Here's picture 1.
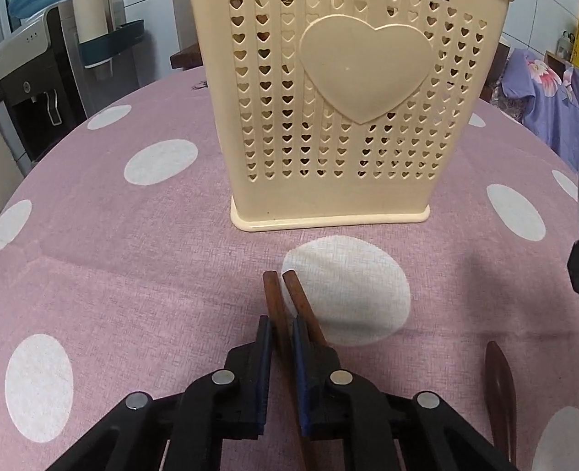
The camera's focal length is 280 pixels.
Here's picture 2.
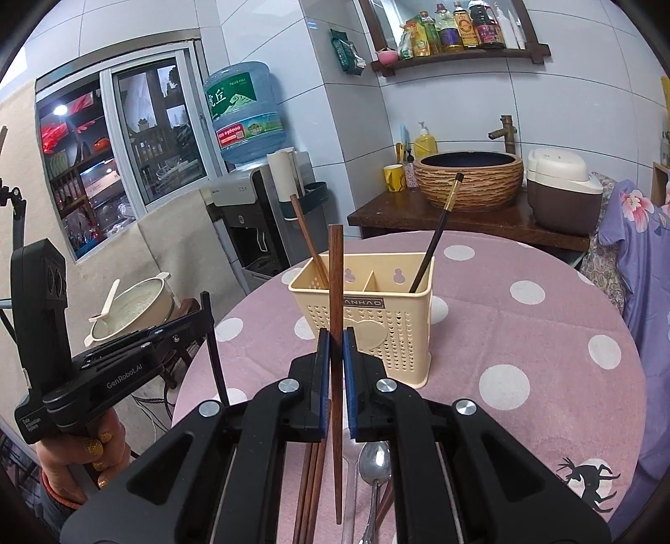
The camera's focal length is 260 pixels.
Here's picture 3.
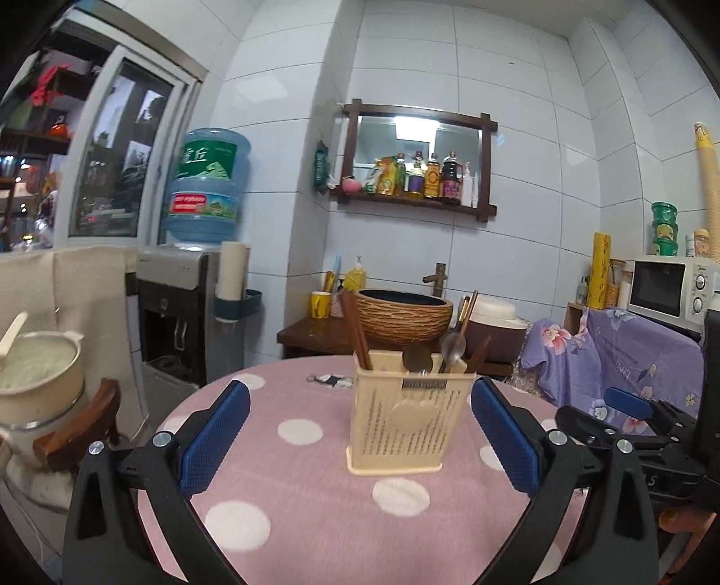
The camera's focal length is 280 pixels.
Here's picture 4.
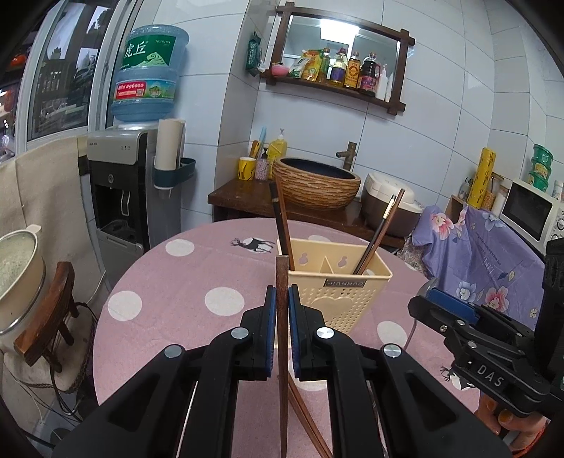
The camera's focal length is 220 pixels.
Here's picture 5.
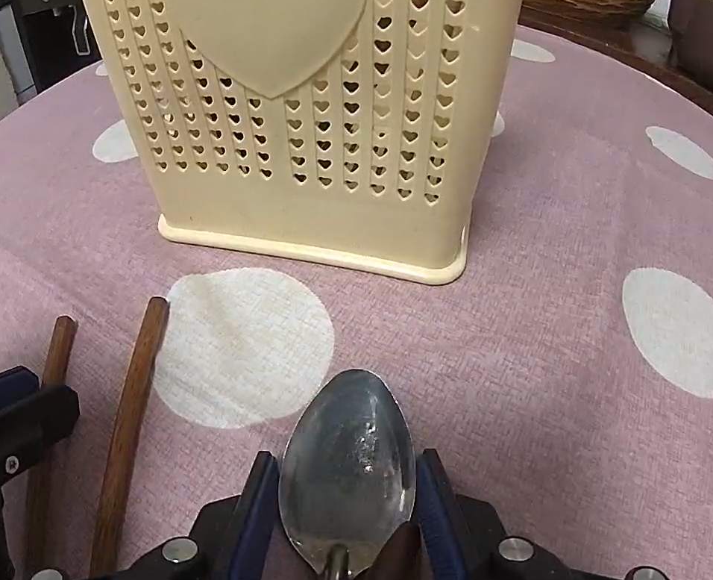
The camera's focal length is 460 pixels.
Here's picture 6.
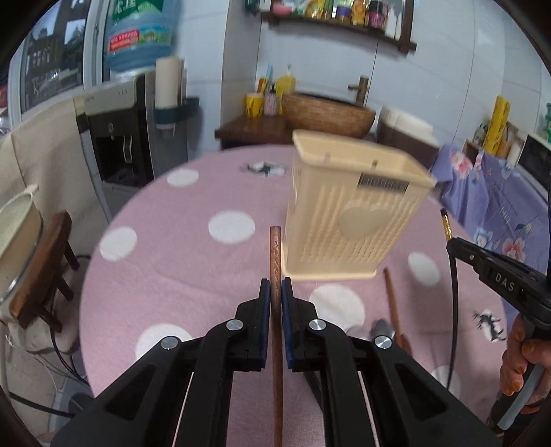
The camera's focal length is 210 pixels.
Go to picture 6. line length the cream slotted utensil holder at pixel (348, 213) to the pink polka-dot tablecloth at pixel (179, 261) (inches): 8.3
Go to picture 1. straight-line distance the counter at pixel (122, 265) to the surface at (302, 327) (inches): 4.6
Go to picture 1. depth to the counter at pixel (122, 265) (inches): 5.9
